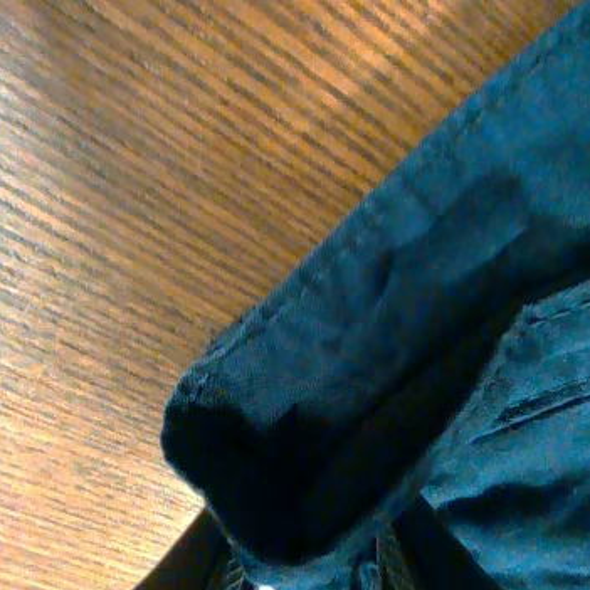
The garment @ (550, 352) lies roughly 0.046 metres from the fingertips.
